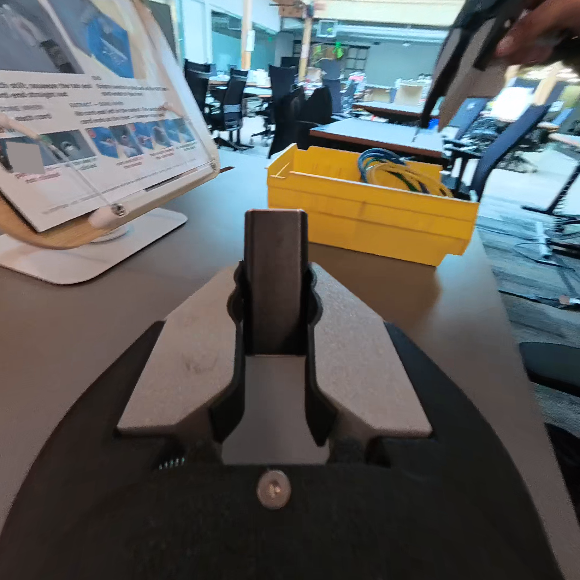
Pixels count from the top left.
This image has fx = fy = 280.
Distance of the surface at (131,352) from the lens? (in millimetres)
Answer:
80 millimetres.
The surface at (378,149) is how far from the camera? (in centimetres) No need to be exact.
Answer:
50 centimetres.
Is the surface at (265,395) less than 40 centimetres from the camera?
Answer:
Yes.
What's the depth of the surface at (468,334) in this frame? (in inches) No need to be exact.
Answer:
13 inches.
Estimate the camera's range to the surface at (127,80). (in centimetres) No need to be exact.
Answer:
31 centimetres.
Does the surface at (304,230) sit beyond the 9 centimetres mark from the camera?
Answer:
Yes.
